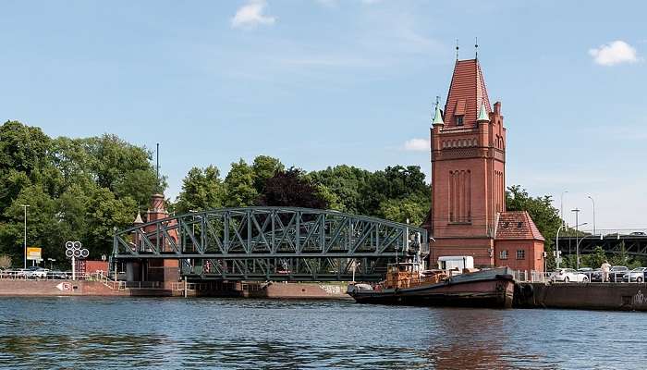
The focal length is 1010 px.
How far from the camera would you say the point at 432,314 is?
78.8 meters

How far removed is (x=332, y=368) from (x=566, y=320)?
34.0 m

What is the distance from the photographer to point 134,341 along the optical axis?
5431 cm

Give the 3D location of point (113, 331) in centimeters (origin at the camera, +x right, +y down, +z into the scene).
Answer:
(-1273, 887, 6100)

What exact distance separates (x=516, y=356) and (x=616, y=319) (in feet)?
93.3

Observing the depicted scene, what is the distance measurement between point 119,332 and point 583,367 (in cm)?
2879

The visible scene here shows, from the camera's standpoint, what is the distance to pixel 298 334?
60.1 metres

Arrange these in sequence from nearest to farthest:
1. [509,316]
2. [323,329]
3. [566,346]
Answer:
1. [566,346]
2. [323,329]
3. [509,316]

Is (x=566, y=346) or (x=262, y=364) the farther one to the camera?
(x=566, y=346)

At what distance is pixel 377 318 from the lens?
74.7m

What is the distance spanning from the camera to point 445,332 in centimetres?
6069

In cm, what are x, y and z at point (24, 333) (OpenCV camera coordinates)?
(-1748, 867, 5891)

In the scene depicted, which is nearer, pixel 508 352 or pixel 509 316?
pixel 508 352

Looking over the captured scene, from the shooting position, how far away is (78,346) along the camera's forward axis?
5134 cm

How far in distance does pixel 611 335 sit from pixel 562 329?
15.2 ft

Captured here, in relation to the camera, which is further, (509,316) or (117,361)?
(509,316)

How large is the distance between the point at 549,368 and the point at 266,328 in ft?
82.6

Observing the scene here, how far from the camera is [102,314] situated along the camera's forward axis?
7694cm

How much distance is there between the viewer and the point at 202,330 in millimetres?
62688

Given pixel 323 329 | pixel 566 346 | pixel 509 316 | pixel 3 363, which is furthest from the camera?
pixel 509 316

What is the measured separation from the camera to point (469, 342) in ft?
177

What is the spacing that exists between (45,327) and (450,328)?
1003 inches

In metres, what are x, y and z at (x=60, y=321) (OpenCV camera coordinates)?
(-18.10, 9.39, 69.38)
